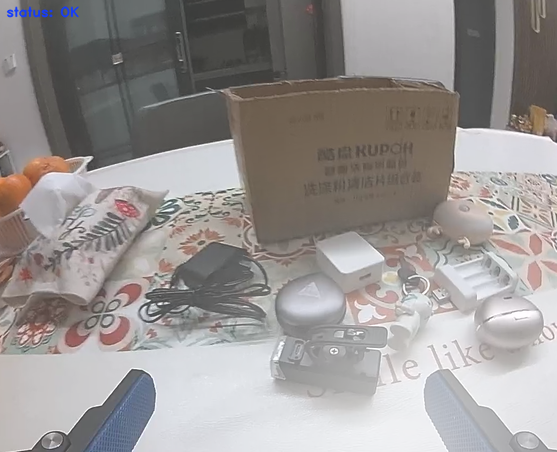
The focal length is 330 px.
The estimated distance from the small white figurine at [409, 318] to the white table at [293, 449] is 116 millimetres.
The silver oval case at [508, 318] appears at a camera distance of 185 millimetres.
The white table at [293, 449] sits 158 millimetres from the camera.
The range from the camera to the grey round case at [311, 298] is 231 millimetres.
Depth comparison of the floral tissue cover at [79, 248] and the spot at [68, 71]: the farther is the spot at [68, 71].
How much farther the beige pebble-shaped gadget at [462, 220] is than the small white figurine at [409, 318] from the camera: 96 millimetres.
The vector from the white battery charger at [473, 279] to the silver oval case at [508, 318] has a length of 72 millimetres.
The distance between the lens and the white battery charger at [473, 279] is 254 millimetres.
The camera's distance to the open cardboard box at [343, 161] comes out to 302 millimetres.
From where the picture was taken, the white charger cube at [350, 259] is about 272 millimetres away.
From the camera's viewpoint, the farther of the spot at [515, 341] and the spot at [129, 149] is the spot at [129, 149].
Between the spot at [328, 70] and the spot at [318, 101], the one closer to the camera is the spot at [318, 101].
